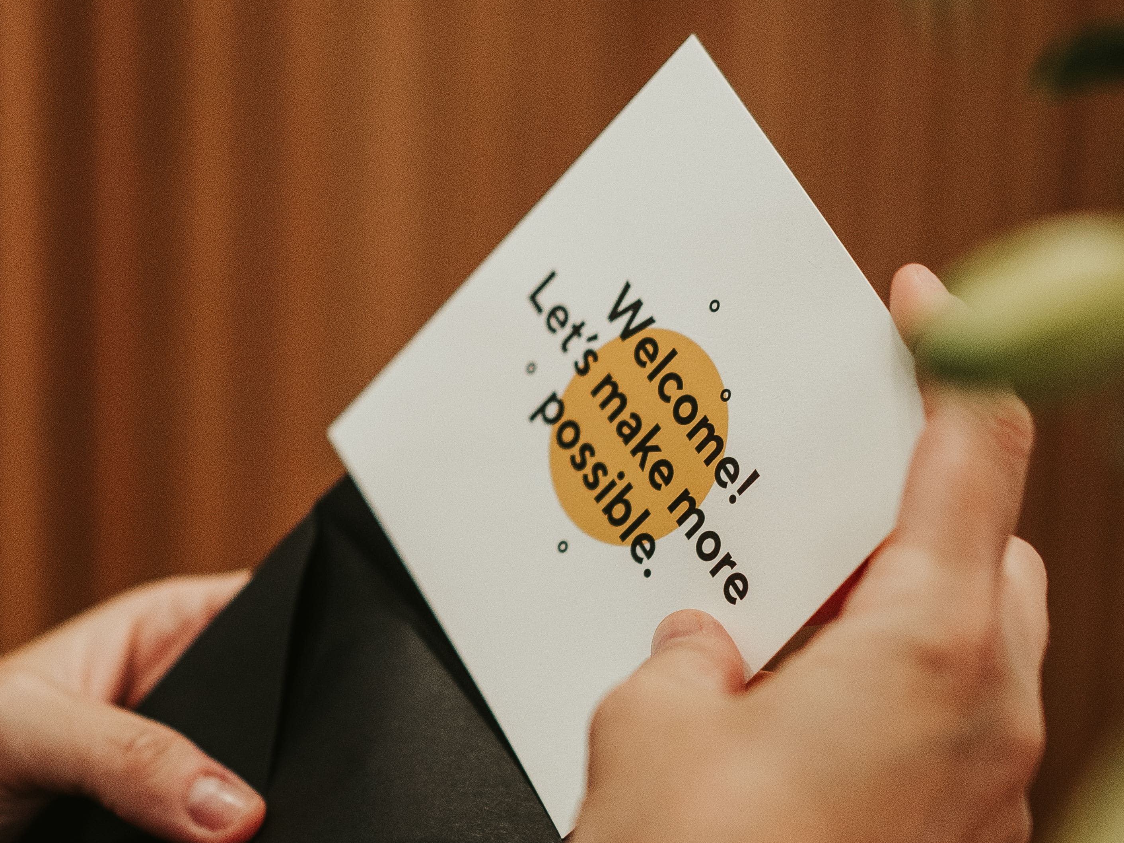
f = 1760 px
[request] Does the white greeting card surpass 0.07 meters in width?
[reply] Yep
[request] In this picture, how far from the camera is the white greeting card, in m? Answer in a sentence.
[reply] I'd estimate 0.35 meters.
